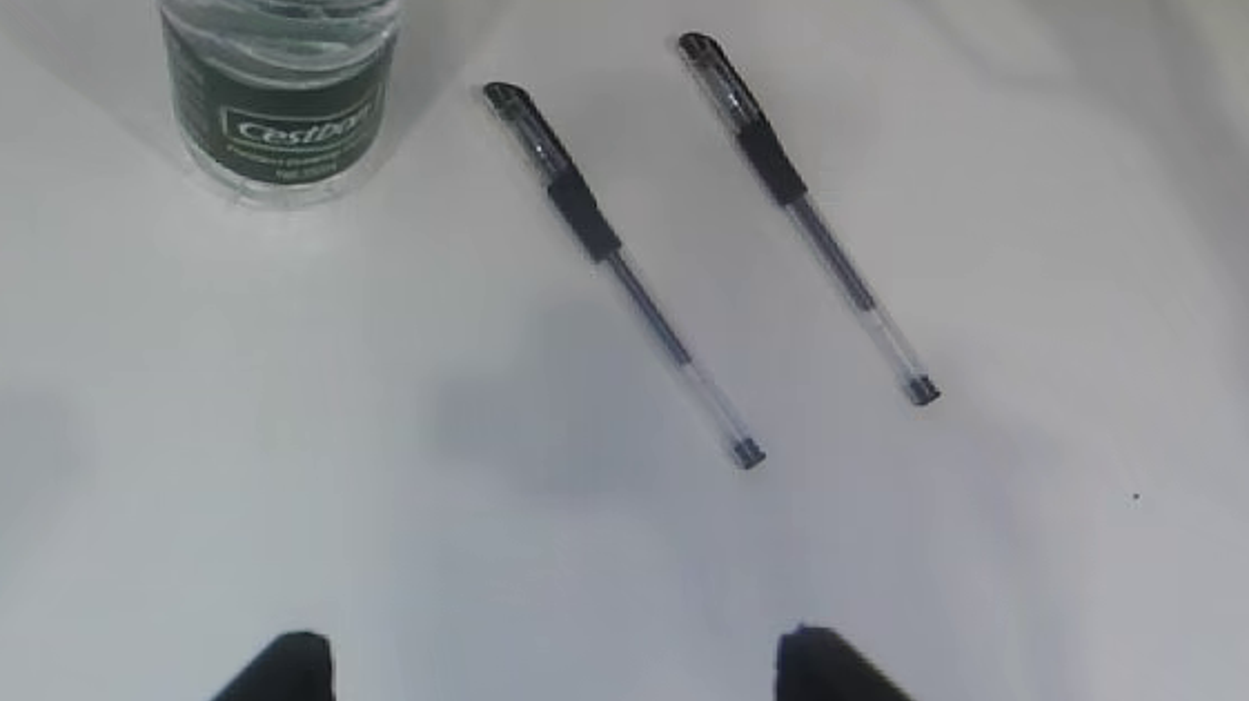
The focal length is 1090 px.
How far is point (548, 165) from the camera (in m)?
0.356
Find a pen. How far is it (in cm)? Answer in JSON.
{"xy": [568, 190], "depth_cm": 35.5}
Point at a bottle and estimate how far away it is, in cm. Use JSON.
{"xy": [281, 12], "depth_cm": 24.2}
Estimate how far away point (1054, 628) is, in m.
0.363
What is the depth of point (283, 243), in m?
0.335
